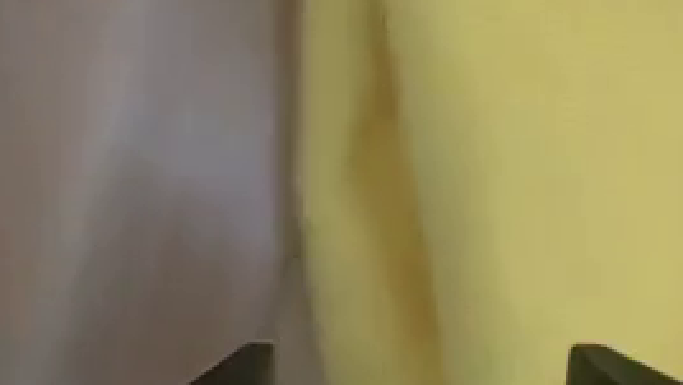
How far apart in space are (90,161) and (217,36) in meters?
0.029

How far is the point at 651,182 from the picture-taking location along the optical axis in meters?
0.166

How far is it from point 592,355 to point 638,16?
90mm

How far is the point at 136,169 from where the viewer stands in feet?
0.435

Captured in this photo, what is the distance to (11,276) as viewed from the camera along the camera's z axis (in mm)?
125

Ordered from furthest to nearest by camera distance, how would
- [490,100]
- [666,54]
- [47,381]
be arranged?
[666,54] → [490,100] → [47,381]

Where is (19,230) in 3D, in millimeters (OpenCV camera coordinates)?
(-49, 6, 125)

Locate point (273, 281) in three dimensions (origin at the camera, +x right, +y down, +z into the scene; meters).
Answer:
(-0.012, 0.015, 0.142)

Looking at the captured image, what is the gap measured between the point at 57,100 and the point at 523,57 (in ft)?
0.265

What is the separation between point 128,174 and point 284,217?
0.090ft

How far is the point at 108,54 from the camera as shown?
13.1 centimetres

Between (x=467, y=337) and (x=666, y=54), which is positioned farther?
(x=666, y=54)

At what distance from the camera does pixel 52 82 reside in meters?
0.127

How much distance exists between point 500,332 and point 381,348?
0.070 ft

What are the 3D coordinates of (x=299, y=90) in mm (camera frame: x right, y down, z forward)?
(-7, -17, 144)

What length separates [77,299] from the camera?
129 mm

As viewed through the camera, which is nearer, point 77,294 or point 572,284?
point 77,294

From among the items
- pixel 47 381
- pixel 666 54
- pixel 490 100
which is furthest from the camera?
pixel 666 54

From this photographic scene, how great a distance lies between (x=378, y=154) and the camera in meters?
0.144

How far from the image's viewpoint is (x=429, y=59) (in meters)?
0.140

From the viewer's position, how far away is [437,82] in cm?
14.1

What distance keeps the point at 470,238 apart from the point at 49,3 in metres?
0.077
